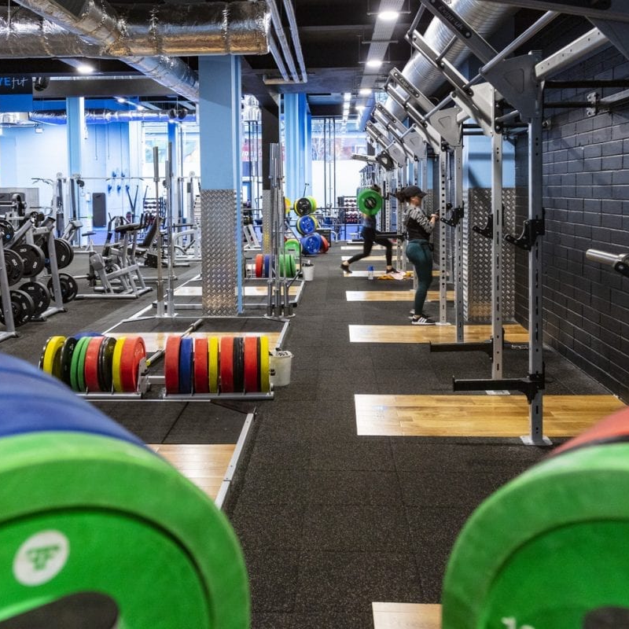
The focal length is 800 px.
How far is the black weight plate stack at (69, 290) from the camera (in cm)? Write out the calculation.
Edges: (63, 272), (67, 303)
Real span ≈ 38.5 cm
Span in pixels = √((67 − 63)² + (303 − 272)²) = 31 px
Distance from the camera = focal length × real span ÷ span in pixels = 800 × 38.5 ÷ 31 = 993.5 cm
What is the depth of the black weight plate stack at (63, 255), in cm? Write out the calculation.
Edges: (59, 238), (64, 268)
Real span ≈ 37.8 cm
Span in pixels = √((64 − 59)² + (268 − 238)²) = 30 px
Distance from the camera = focal length × real span ÷ span in pixels = 800 × 37.8 ÷ 30 = 1008.0 cm
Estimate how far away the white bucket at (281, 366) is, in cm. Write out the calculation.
Edges: (280, 350), (280, 387)
Real span ≈ 25.9 cm
Span in pixels = 387 − 350 = 37 px
Distance from the camera = focal length × real span ÷ span in pixels = 800 × 25.9 ÷ 37 = 560.0 cm
